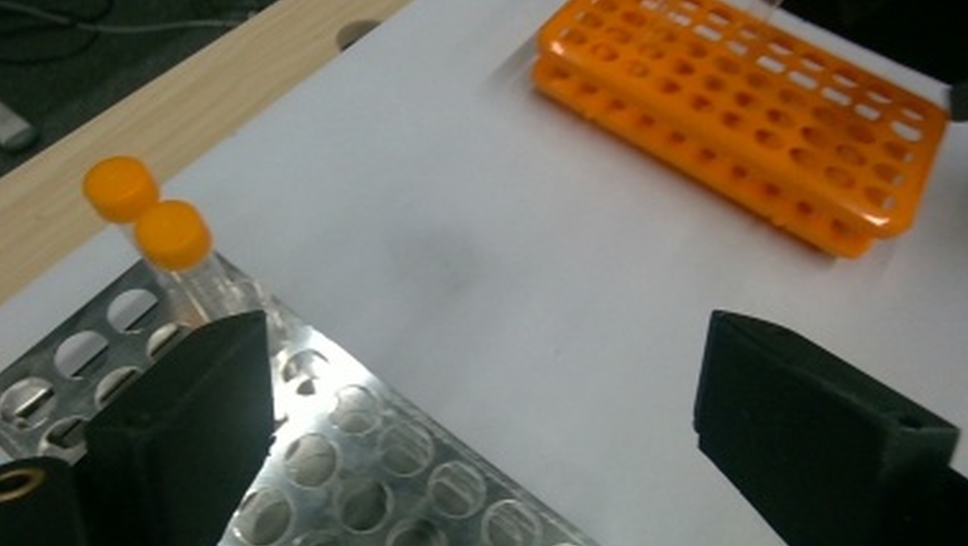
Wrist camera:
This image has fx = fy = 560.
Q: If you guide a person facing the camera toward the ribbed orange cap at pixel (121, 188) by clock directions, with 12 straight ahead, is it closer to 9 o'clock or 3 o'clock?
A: 3 o'clock
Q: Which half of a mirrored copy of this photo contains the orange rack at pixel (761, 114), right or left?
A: Left
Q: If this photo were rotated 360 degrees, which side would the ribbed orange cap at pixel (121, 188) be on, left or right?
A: Left
